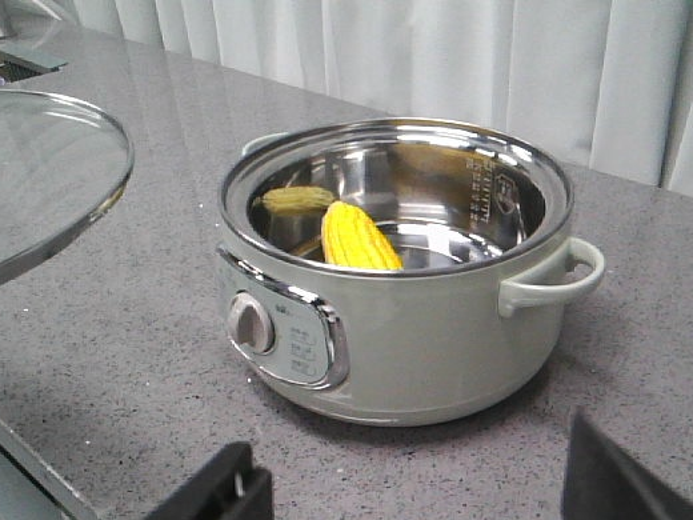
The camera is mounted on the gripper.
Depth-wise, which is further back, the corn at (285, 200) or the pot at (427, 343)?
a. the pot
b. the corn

b.

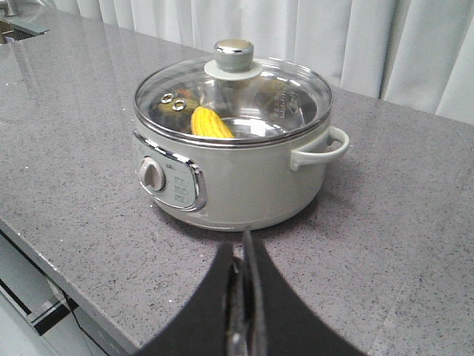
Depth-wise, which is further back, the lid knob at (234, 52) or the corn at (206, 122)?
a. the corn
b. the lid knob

a.

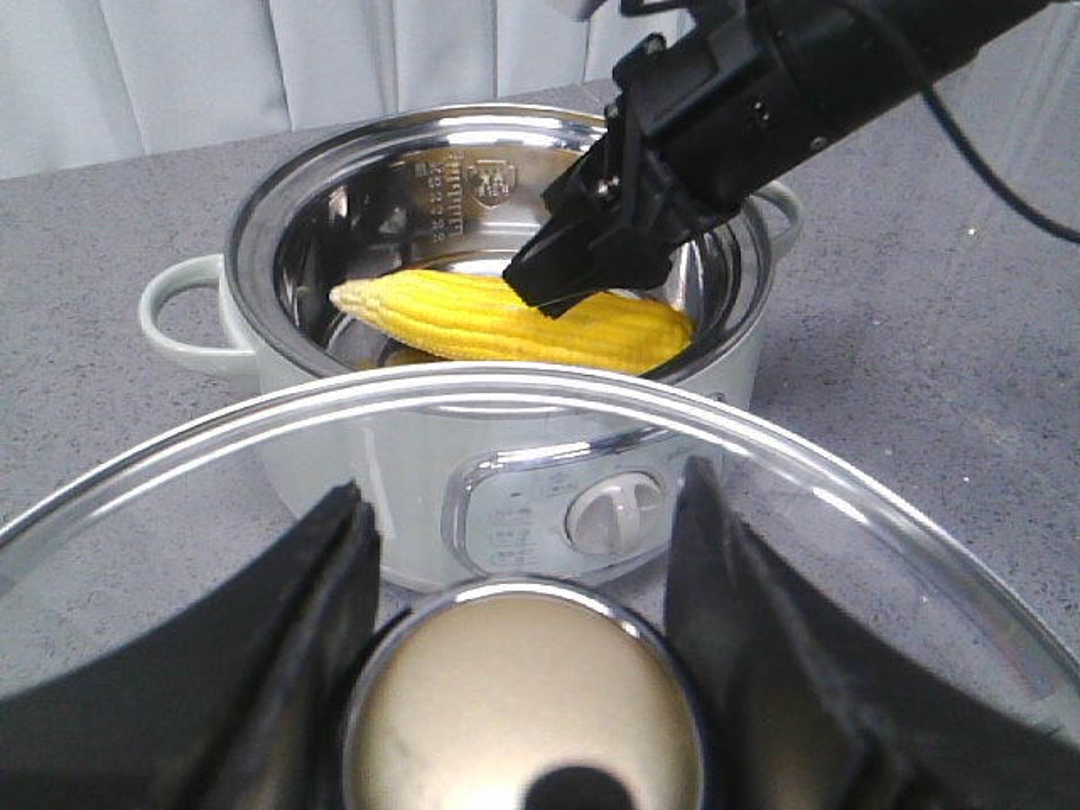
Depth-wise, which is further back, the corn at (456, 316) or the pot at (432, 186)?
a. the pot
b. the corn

a.

